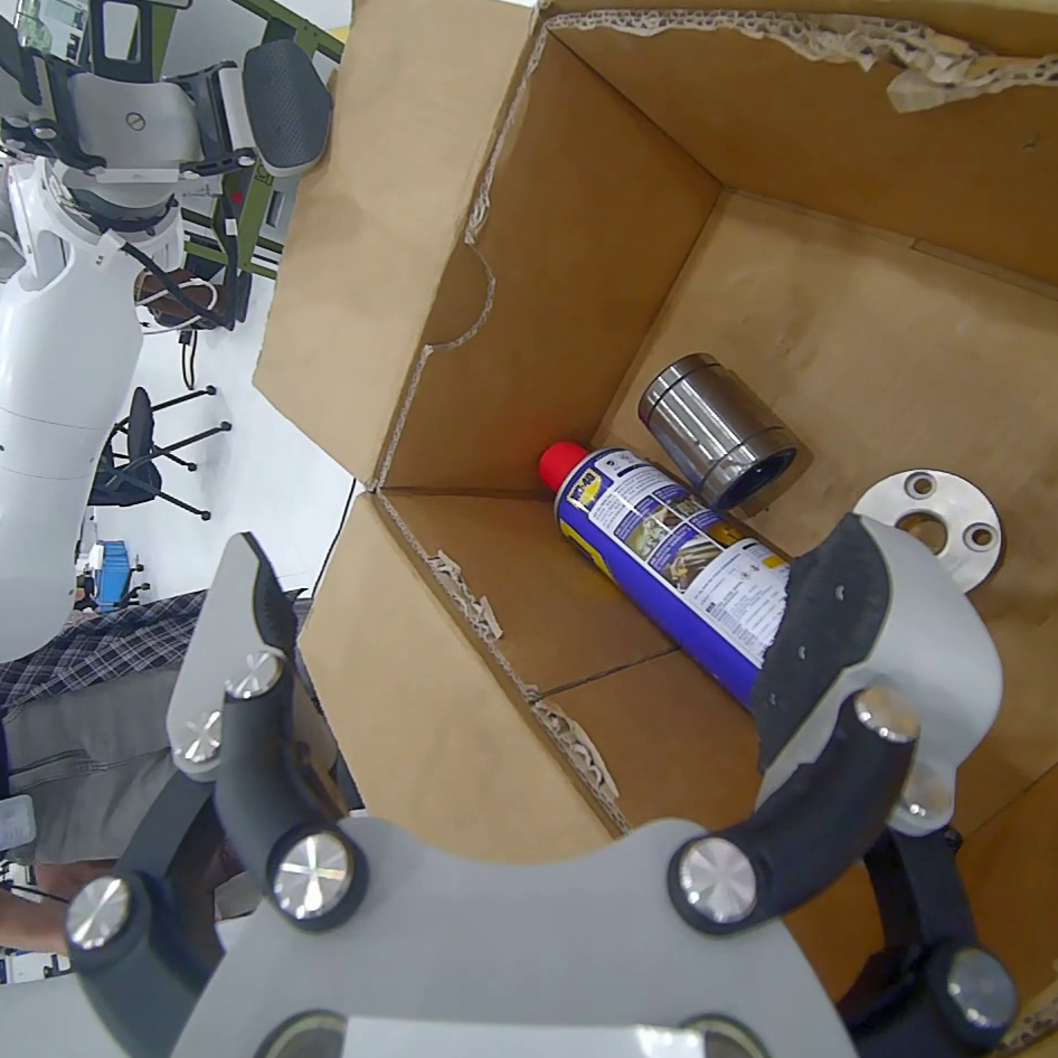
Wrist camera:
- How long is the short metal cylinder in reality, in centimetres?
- 9.4cm
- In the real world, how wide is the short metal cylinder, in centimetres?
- 5.2cm
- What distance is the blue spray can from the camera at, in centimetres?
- 25.8cm
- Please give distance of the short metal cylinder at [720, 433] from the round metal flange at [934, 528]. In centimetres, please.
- 10.2cm
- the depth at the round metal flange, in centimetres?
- 22.1cm
